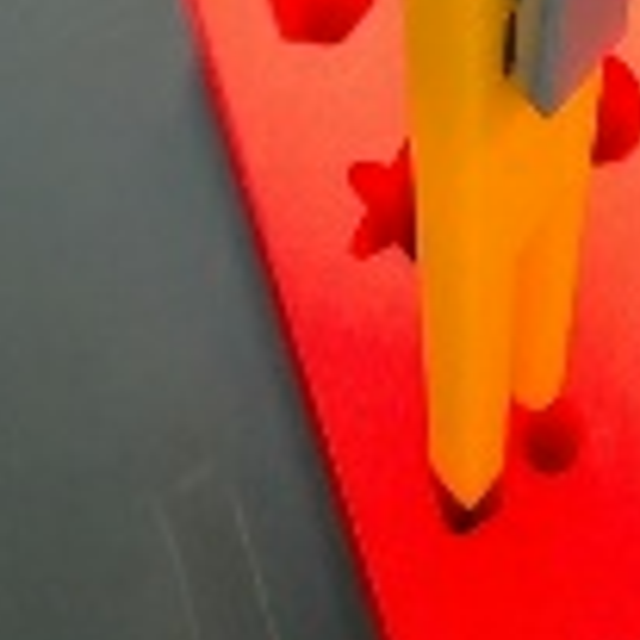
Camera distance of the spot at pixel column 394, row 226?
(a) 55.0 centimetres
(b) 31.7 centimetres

b

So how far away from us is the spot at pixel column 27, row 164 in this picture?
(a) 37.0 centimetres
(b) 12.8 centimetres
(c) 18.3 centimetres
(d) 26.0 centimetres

a

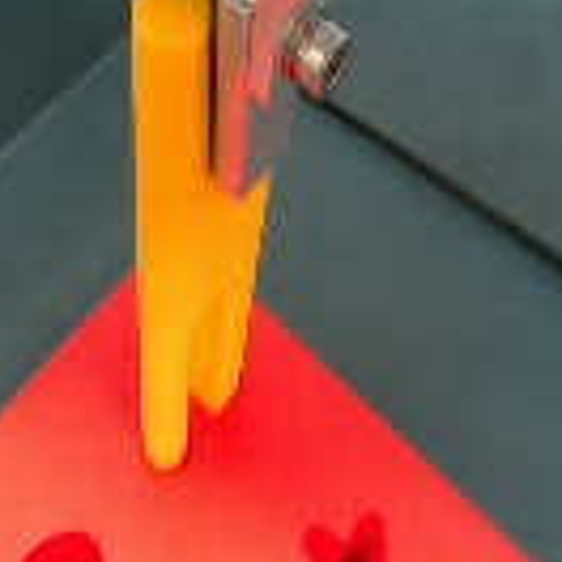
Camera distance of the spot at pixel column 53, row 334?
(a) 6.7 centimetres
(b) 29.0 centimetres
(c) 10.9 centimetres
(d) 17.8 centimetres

b

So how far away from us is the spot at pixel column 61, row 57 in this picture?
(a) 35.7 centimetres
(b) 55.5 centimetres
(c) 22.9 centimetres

a

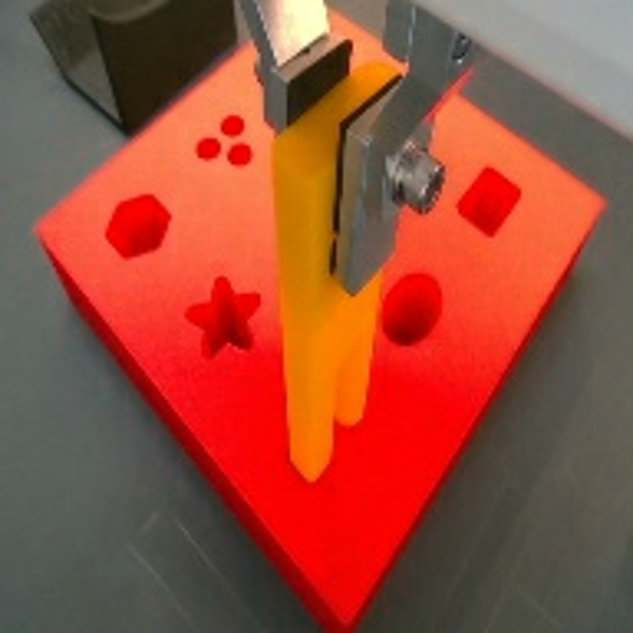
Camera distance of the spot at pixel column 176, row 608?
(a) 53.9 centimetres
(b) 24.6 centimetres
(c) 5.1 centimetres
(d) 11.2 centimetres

b

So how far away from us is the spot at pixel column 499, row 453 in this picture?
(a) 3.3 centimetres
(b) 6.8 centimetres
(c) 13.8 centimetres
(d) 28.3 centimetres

d

